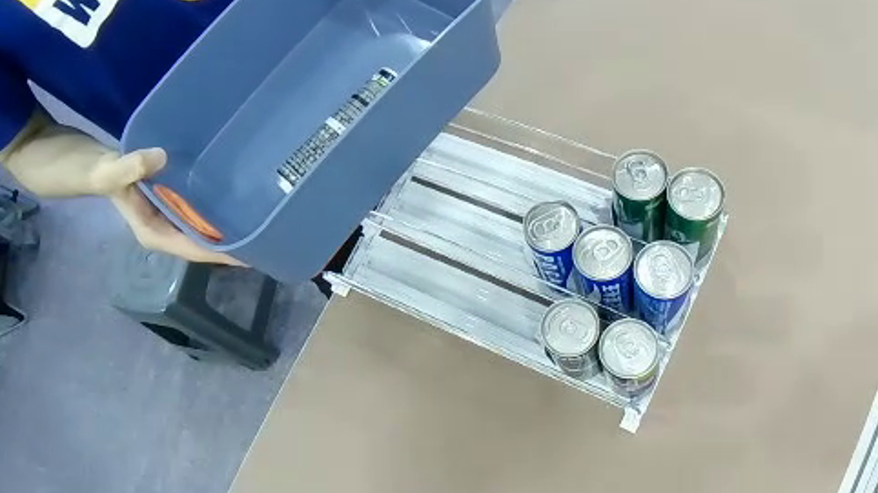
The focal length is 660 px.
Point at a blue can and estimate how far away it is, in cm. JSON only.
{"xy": [602, 253], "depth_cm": 55.1}
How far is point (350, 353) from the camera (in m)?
0.726
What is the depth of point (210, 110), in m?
0.515
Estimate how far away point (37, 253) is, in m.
2.025
